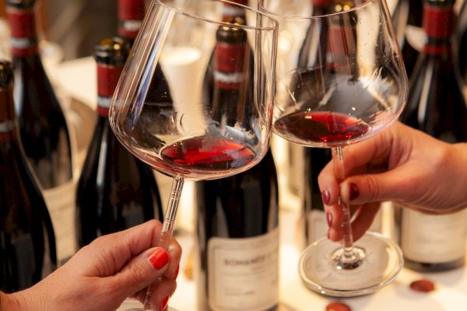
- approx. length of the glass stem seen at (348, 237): 0.10 metres
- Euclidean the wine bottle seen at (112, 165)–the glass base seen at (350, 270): 0.27 metres
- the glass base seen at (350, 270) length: 0.09 metres
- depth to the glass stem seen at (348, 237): 0.98 metres
